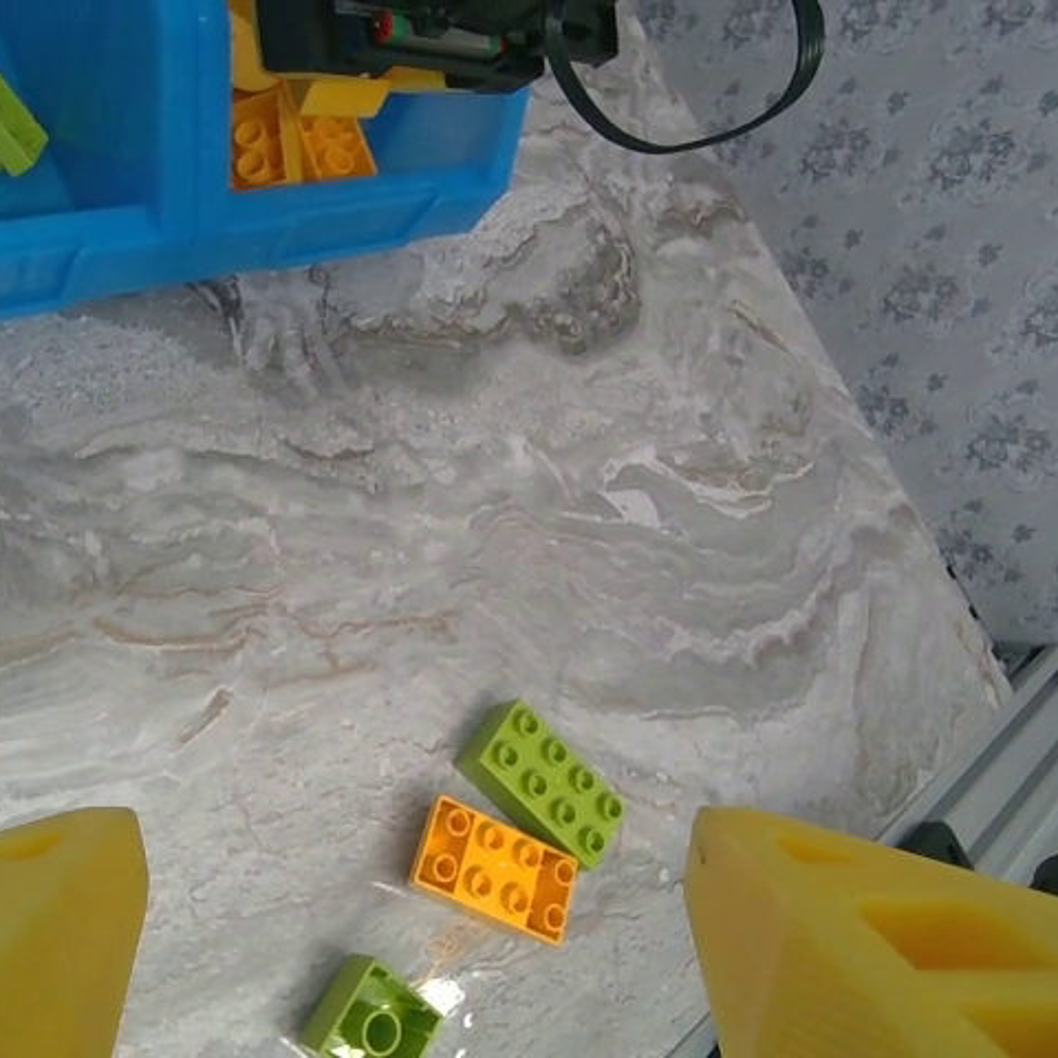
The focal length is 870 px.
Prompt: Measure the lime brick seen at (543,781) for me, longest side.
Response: roughly 0.07 m

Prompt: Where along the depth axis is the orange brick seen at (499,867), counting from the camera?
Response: roughly 0.31 m

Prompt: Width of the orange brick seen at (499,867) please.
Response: roughly 0.03 m

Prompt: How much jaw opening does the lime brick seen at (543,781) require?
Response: roughly 0.03 m

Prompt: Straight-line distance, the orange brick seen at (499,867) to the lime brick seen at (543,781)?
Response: roughly 0.04 m

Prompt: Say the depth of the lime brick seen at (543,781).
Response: roughly 0.33 m

